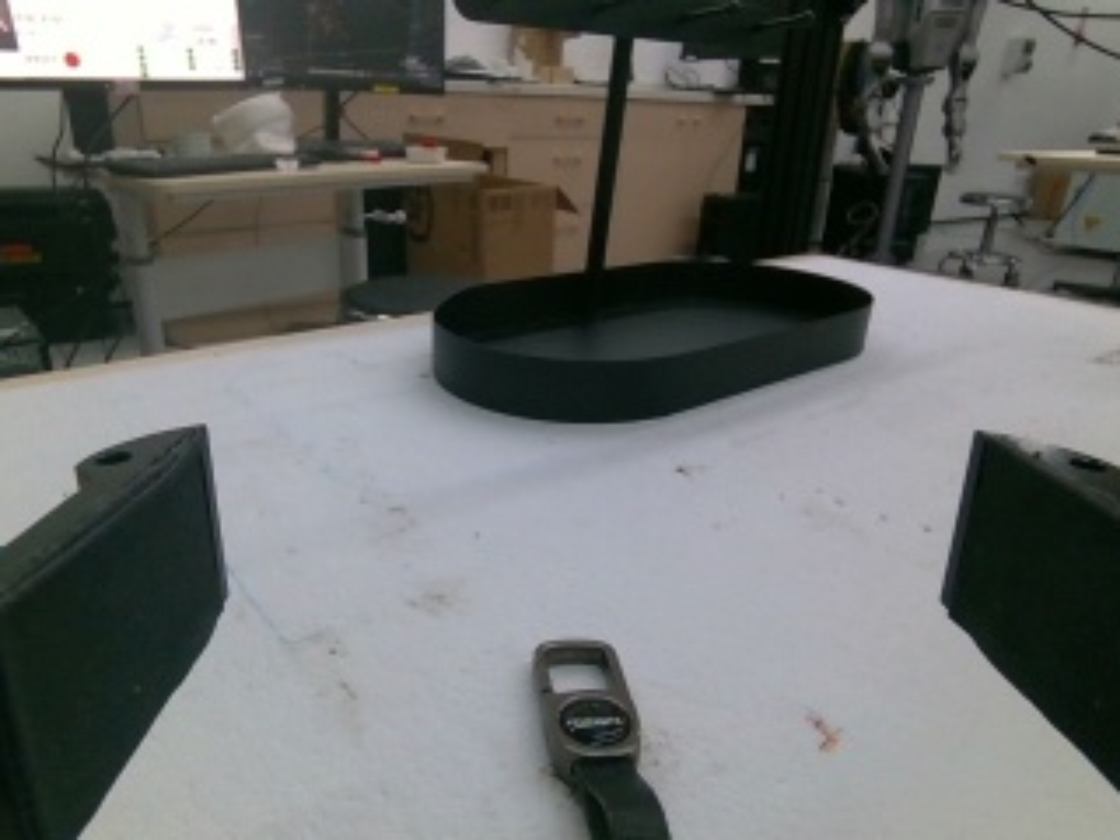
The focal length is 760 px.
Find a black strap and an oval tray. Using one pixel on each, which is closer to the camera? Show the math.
Black strap: at (617, 796), depth ~ 14.7 cm
Oval tray: at (617, 327), depth ~ 49.4 cm
Compare the depths: 14.7 < 49.4
Closer: black strap
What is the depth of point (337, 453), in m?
0.310
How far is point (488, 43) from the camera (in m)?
2.762
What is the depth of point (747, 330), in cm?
49.6
